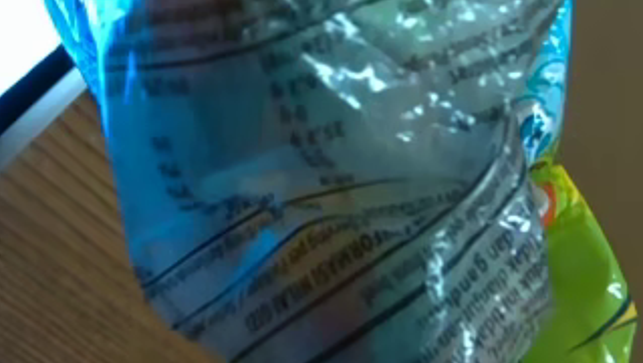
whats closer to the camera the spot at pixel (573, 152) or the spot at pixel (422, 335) Closer: the spot at pixel (422, 335)
